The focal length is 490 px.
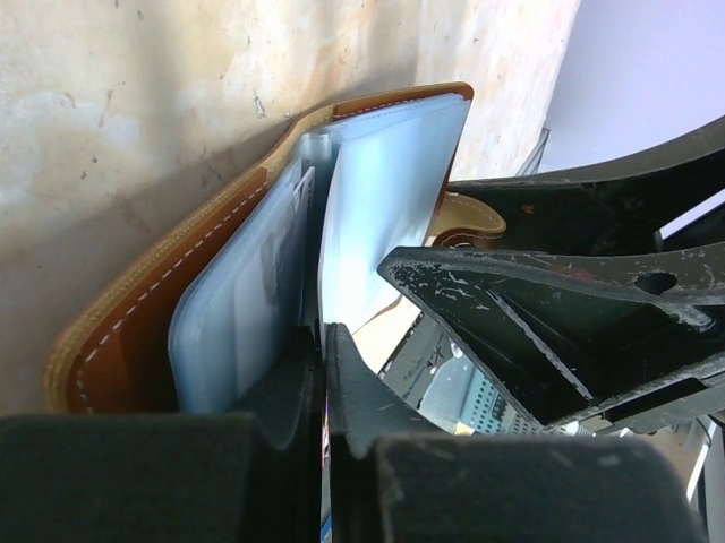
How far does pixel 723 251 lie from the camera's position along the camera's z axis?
131 millimetres

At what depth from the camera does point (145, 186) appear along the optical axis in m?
0.08

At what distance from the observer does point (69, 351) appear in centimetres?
7.1

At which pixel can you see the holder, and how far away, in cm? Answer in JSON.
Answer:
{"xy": [119, 328], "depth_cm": 7.6}

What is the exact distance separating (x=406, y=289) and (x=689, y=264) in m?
0.08

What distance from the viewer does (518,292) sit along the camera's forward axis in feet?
0.51

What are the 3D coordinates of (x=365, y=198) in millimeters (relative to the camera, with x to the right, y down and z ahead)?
(0, -21, 144)

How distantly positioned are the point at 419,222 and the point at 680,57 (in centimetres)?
57.6

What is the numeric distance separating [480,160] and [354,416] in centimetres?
30.3

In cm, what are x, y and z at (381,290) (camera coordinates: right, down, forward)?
(0.7, 0.7, 18.7)

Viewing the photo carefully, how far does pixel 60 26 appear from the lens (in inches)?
2.42

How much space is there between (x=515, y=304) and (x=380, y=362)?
13.6 cm

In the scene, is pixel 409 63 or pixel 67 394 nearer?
pixel 67 394

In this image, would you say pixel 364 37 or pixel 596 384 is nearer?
pixel 364 37

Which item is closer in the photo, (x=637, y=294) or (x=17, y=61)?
(x=17, y=61)

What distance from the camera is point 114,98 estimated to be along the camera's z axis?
72mm

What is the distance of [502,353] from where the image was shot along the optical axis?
6.86 inches

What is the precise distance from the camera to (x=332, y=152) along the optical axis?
4.79 inches
